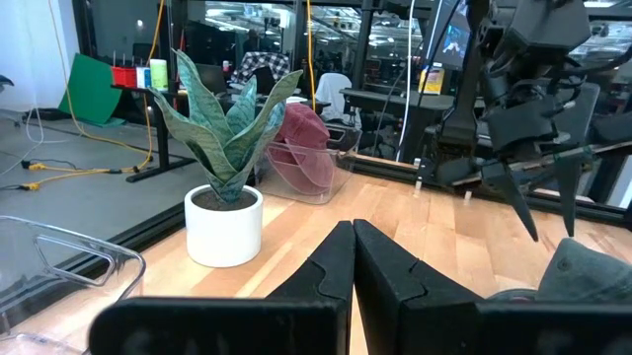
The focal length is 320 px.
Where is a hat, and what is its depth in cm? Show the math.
Pixel: (297, 153)
Endpoints: (290, 185), (320, 120)
Size in pixels = sqrt((320 - 290)^2 + (185 - 120)^2) = 72 px
Real size: about 13.5 cm
Depth = focal length * real size / size in pixels = 320 * 13.5 / 72 = 60.0 cm
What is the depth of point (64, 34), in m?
3.95
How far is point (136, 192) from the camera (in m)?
2.48
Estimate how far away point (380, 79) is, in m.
1.30
